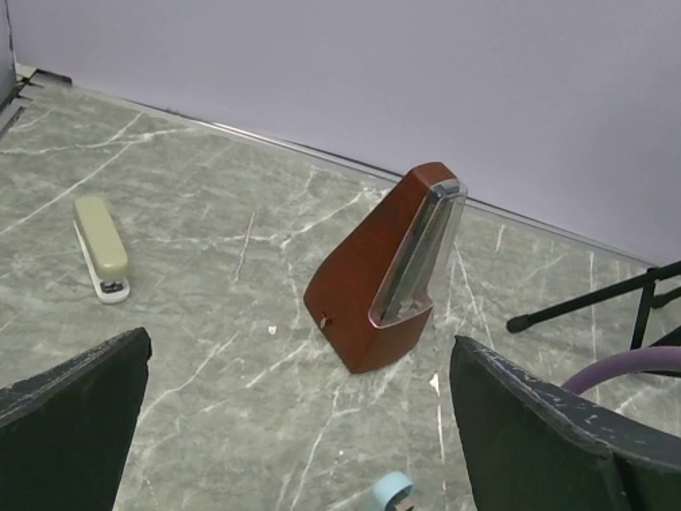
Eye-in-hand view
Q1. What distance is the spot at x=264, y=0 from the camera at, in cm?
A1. About 59 cm

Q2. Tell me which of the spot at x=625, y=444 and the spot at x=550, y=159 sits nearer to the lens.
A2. The spot at x=625, y=444

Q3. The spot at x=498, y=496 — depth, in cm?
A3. About 11 cm

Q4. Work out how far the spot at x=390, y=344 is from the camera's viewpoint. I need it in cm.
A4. About 51 cm

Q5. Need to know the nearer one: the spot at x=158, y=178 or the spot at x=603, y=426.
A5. The spot at x=603, y=426

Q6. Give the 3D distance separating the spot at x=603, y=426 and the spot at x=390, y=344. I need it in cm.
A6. About 43 cm

